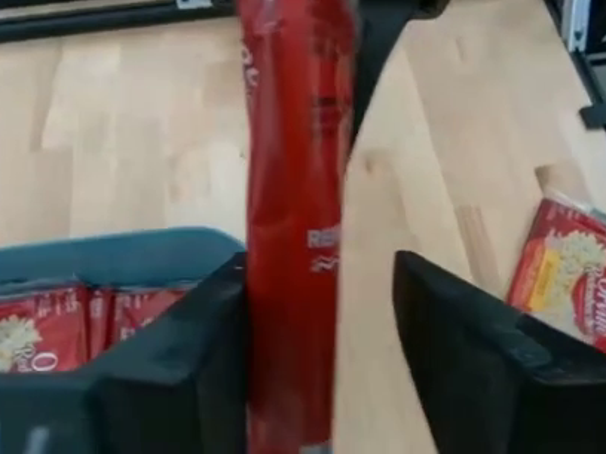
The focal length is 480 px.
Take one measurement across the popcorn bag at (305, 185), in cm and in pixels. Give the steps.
Physical size ≈ 1.6 cm
Endpoints: (249, 187), (342, 185)
Apparent size = √((342 − 249)² + (187 − 185)²) = 93 px
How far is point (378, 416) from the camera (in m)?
0.396
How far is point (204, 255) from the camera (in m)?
0.363
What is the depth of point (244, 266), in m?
0.092
